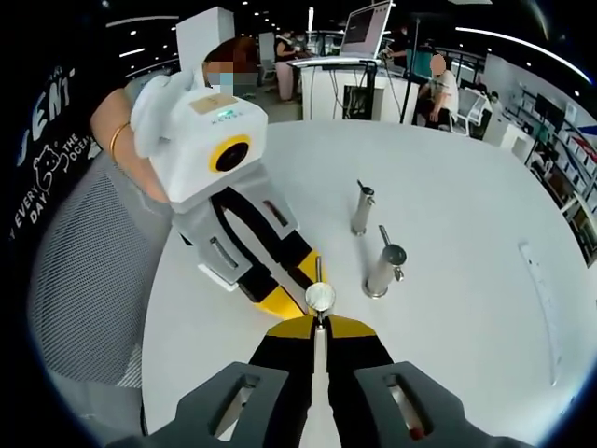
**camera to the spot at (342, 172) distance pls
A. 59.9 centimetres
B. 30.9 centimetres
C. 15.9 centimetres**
B.

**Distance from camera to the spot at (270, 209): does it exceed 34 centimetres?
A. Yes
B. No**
B.

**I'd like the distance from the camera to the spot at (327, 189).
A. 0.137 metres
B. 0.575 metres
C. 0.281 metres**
C.

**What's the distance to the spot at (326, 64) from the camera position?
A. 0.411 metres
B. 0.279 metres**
A.

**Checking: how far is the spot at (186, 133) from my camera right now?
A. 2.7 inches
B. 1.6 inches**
A.

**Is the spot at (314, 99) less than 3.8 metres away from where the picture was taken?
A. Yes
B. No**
A.

